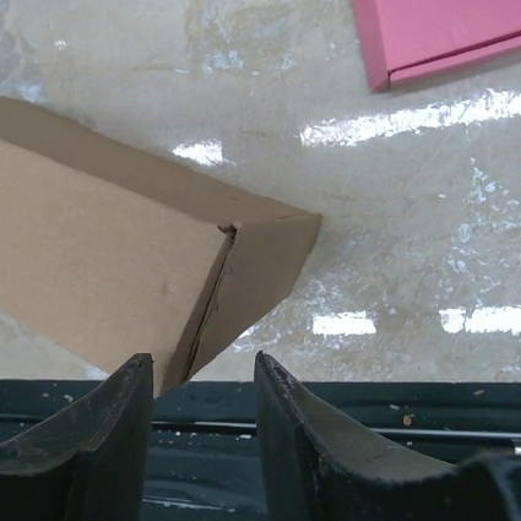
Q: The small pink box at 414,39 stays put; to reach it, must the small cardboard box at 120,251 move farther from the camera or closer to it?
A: farther
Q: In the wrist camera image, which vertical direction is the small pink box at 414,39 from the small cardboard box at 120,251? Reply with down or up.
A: up
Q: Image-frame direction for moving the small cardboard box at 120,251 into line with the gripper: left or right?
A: right
